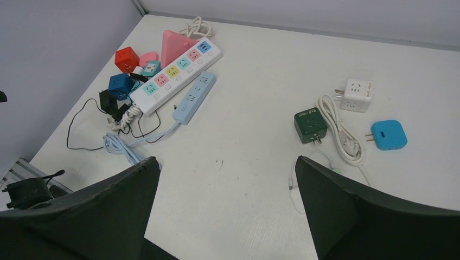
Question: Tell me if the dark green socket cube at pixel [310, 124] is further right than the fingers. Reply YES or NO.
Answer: YES

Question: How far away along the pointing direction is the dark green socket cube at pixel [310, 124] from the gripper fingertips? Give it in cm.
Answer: 25.4 centimetres

